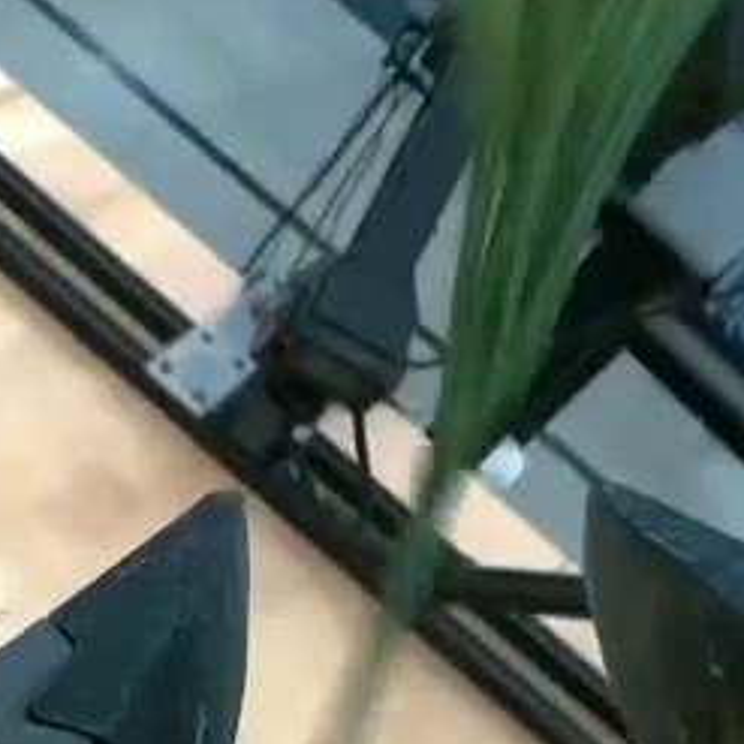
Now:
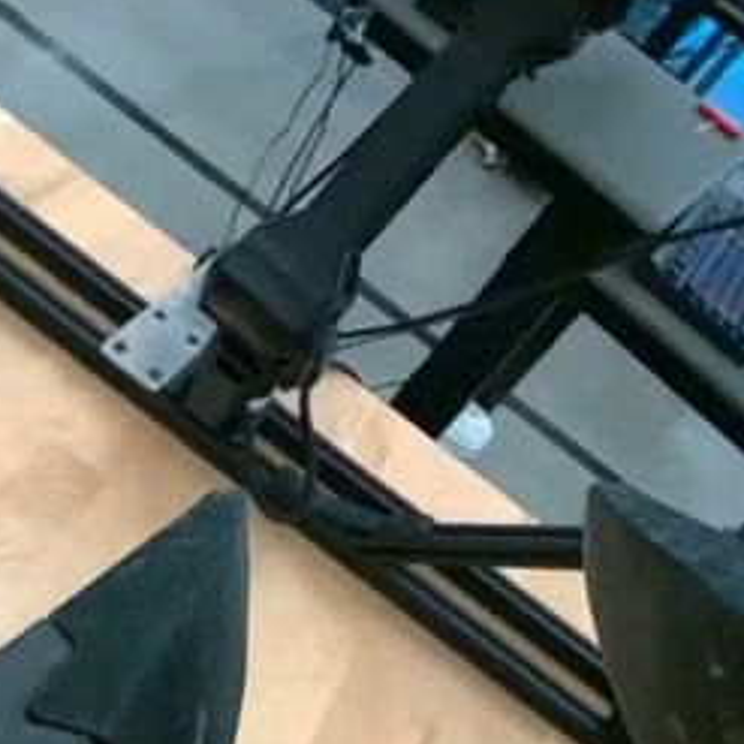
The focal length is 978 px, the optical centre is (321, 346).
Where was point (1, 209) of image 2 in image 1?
[54, 221]
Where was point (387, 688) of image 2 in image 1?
[420, 732]
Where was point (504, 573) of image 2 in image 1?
[542, 621]
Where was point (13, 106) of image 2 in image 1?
[68, 117]
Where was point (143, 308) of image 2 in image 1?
[188, 328]
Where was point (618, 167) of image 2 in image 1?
[673, 207]
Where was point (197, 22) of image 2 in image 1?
[247, 39]
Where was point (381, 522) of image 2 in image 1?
[421, 562]
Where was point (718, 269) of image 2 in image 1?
out of view
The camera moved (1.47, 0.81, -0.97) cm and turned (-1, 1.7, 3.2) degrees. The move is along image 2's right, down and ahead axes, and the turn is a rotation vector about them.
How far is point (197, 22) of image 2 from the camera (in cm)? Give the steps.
In image 1: (247, 39)
Lens distortion: small
Corrected for the turn = (247, 39) rotated by (1, -1.7, -3.2) degrees = (200, 25)
Shift in x = 200 - 197 = 3 px, too small to triangulate
Depth: about 325.7 cm
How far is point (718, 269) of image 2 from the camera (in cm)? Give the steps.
In image 1: out of view, so can't triangulate
Depth: about 120.1 cm
